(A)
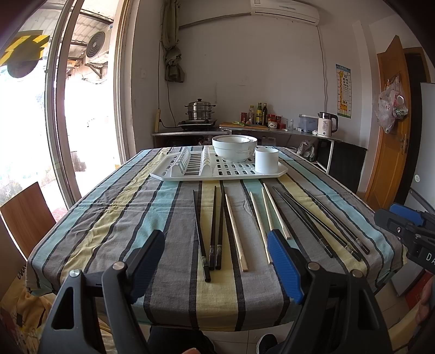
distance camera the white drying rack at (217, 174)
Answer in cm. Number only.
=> 42.3
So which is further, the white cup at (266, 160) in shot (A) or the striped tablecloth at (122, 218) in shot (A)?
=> white cup
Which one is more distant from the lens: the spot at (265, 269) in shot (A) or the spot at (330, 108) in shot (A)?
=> spot at (330, 108) in shot (A)
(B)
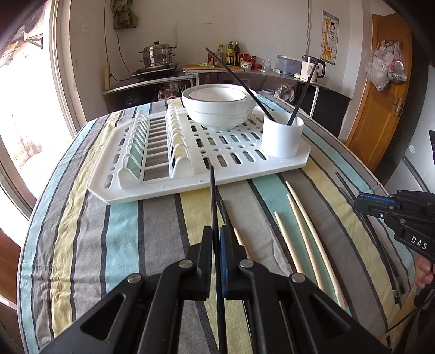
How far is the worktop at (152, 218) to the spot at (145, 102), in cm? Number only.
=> 123.2
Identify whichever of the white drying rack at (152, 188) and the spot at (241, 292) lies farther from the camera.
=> white drying rack at (152, 188)
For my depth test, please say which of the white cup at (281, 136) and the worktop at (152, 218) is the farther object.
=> white cup
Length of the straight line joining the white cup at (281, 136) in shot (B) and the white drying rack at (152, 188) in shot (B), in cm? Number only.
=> 19.0
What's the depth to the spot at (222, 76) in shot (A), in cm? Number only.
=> 146.7
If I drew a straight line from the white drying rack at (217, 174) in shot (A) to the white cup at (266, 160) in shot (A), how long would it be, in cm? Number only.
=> 12.9
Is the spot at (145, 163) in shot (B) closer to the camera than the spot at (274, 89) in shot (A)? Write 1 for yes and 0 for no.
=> 1
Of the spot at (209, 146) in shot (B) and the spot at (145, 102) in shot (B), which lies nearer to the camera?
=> spot at (209, 146) in shot (B)
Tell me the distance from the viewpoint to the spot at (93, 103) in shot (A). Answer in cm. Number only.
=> 160.3
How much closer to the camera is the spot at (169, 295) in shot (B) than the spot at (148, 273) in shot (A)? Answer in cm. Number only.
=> 2.2
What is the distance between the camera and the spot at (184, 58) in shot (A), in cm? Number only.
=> 141.9
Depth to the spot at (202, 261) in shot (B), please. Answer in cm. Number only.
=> 8.0
